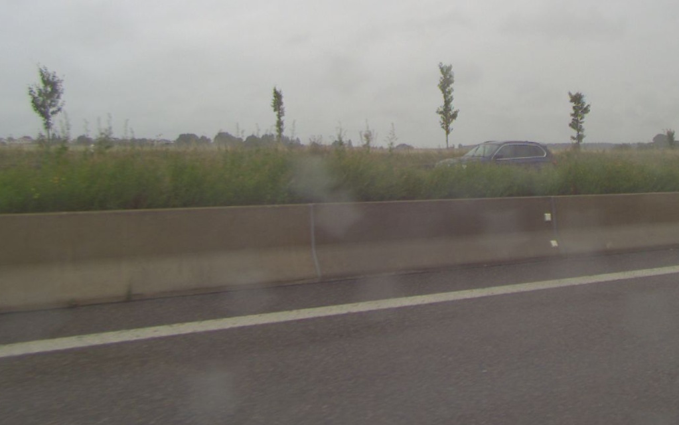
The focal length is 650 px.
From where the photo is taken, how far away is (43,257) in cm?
622

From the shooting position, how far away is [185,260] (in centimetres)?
667

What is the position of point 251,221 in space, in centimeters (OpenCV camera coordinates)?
(-90, 8, 701)

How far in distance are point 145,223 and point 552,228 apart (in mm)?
5199

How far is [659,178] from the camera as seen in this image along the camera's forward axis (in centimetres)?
1028

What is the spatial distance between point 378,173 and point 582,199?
3.11 m

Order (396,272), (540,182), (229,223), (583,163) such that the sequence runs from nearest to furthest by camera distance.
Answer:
(229,223) < (396,272) < (540,182) < (583,163)

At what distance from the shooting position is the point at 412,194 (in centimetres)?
846

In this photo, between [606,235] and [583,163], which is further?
[583,163]

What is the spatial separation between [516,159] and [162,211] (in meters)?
5.81

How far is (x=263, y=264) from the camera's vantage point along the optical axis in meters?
6.95

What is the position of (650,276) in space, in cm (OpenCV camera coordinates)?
(351, 71, 714)

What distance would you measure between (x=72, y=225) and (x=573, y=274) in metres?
5.16

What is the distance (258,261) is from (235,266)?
0.26 meters

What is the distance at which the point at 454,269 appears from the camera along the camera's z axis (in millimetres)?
7728

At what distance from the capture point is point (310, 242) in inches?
287

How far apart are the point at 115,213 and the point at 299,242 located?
186 centimetres

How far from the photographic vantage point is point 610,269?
7516 millimetres

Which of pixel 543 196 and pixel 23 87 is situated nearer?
pixel 543 196

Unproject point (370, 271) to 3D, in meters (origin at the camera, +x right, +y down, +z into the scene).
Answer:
(0.35, 0.62, 7.34)

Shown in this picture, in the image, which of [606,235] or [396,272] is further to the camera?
[606,235]

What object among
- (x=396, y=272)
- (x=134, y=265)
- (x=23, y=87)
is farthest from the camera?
(x=23, y=87)

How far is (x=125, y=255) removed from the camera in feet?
21.4
